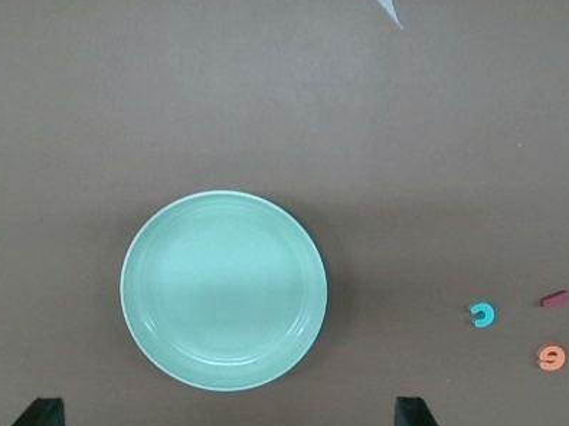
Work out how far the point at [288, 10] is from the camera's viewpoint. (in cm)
52
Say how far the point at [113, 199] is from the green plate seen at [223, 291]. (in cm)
14
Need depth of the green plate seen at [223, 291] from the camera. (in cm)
55
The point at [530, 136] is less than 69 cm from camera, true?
Yes.
